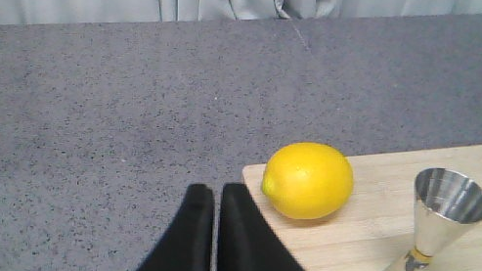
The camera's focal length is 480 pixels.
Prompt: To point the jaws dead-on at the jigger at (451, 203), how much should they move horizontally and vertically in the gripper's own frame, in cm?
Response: right: 15.9 centimetres, down: 11.9 centimetres

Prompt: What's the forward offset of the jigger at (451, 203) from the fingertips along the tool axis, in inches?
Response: 7.0 inches

